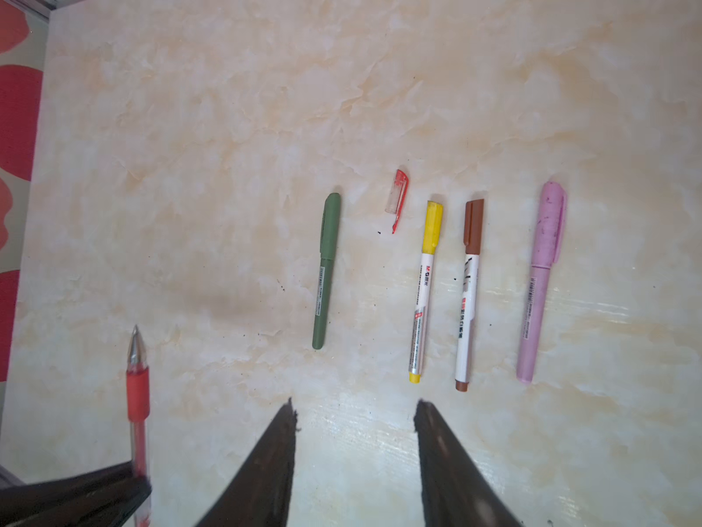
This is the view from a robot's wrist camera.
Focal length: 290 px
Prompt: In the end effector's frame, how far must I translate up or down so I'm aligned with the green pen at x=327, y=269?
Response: 5.1 centimetres down

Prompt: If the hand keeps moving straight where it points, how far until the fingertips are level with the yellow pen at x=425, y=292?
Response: 13.8 centimetres

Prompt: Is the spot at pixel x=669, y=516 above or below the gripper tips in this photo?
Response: below

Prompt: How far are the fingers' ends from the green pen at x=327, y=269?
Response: 18.5 centimetres

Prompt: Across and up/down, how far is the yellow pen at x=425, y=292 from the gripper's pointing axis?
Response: 6.1 centimetres to the right, 5.0 centimetres down

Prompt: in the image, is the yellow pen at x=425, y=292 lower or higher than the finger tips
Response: higher

